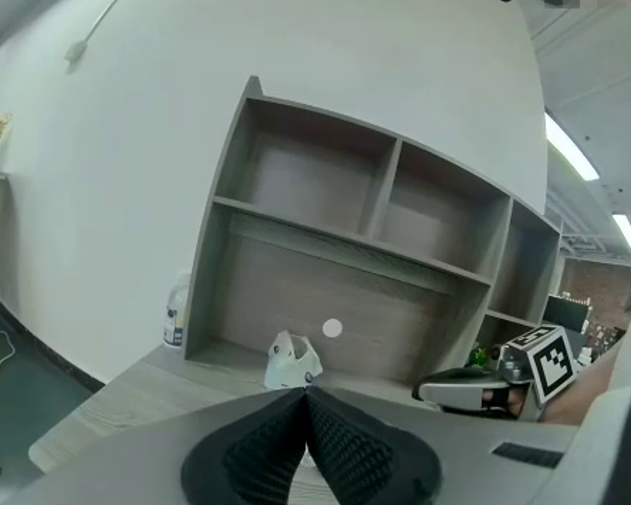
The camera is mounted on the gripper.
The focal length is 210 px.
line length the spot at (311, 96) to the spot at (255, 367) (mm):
709
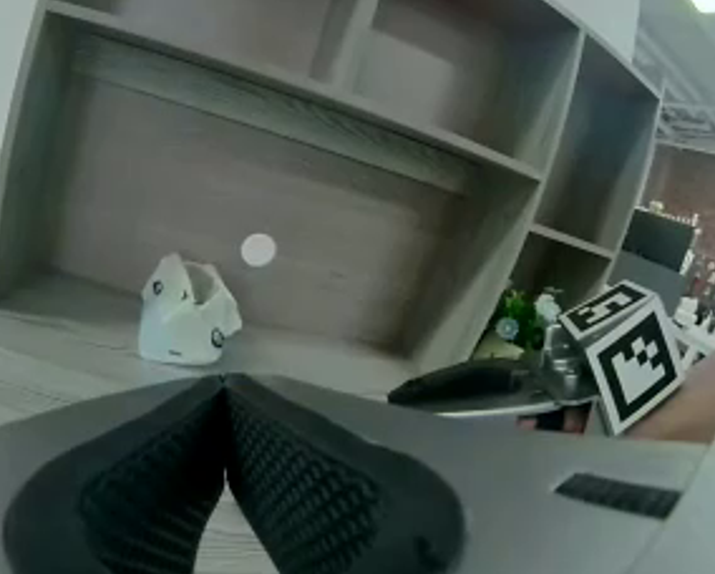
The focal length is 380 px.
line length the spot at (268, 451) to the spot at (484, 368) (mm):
279
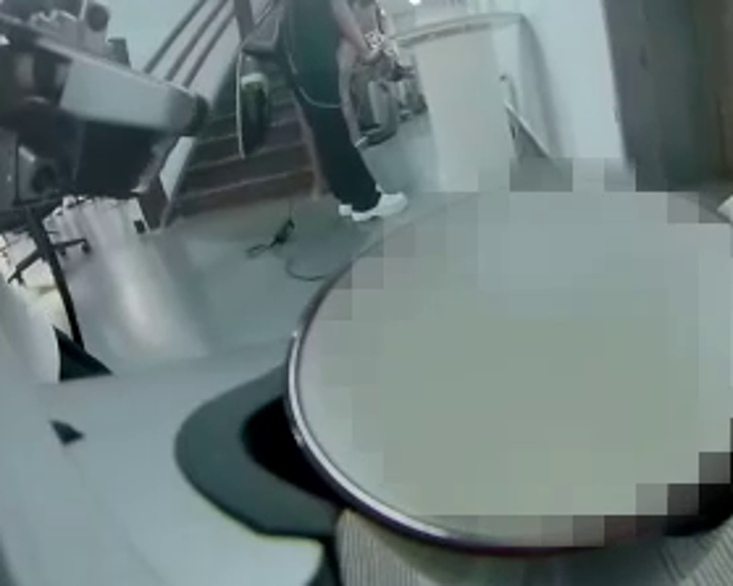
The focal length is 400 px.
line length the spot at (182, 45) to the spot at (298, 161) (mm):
1657
